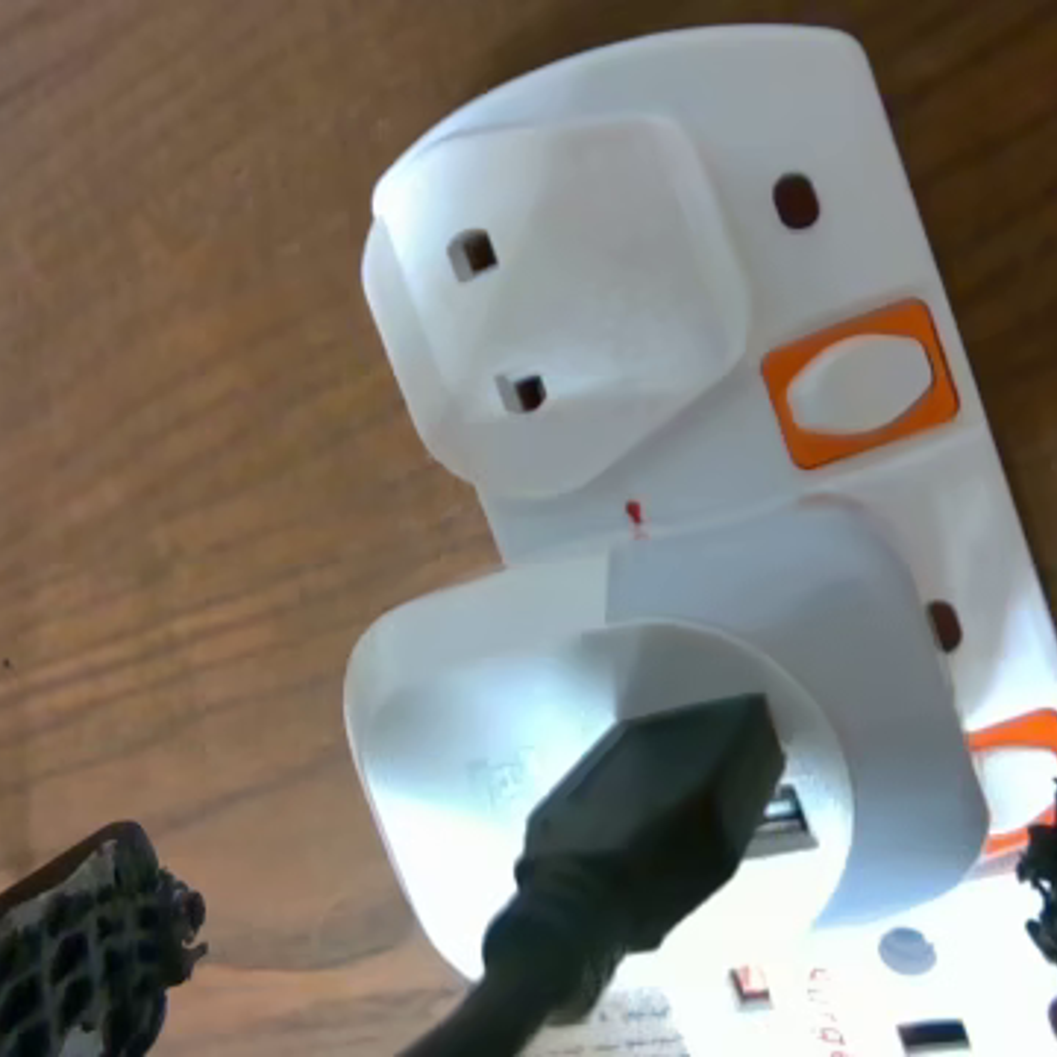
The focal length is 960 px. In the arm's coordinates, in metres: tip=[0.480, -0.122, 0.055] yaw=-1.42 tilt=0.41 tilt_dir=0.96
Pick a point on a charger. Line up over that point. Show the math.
Charger: pixel (644, 826)
Where the gripper would land: (694, 681)
Gap right in the picture ~ 0.013 m (measured parallel to the ground, though from here the point appears left of the landing spot)
Gap up in the picture ~ 0.017 m (measured parallel to the ground, though from here the point appears below the landing spot)
Picture right, in the arm's axes = (cos(yaw), sin(yaw)) = (cos(-1.42), sin(-1.42)) = (0.150, -0.989)
Picture up, in the arm's axes = (-sin(yaw), cos(yaw)) = (0.989, 0.150)
Move = gap right * picture right + gap up * picture up = 0.013 * (0.150, -0.989) + 0.017 * (0.989, 0.150) = (0.019, -0.010) m
New position = tip + move = (0.480, -0.122) + (0.019, -0.010) = (0.499, -0.132) m
Distance to move = sqrt(0.019**2 + (-0.010)**2) = 0.021 m
Lined up before moving (within 0.02 m)? 0.021 >= 0.02, so no
